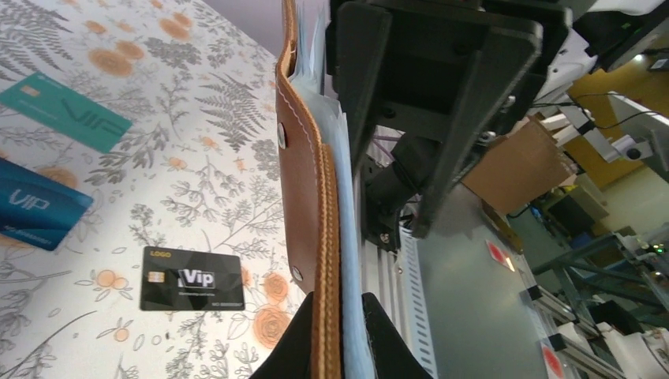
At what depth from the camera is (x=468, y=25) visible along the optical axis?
128mm

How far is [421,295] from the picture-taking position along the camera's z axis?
0.485 m

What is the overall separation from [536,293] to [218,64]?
78.9 cm

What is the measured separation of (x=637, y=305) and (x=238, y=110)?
402.8 centimetres

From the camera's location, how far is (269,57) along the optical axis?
0.630 metres

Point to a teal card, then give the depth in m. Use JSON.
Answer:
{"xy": [65, 112], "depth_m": 0.300}

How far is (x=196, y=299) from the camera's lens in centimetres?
27.7

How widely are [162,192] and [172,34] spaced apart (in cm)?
27.9

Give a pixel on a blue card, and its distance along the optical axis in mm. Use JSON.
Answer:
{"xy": [35, 207], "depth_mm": 242}

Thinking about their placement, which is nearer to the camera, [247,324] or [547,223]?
[247,324]

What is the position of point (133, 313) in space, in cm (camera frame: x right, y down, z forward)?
(-14.5, 9.0, 24.2)

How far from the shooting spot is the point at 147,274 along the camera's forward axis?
10.42 inches

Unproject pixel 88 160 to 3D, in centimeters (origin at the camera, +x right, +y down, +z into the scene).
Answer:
(-21.1, -2.4, 28.8)

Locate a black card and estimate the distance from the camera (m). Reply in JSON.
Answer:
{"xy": [192, 279], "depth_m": 0.286}

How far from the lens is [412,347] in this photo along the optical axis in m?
0.406

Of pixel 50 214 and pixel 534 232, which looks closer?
pixel 50 214

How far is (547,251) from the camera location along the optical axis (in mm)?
3959

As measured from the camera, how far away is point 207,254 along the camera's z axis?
0.309m

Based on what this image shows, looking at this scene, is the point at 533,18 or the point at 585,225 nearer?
the point at 533,18

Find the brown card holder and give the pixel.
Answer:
(304,181)

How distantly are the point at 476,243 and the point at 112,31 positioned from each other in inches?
28.69
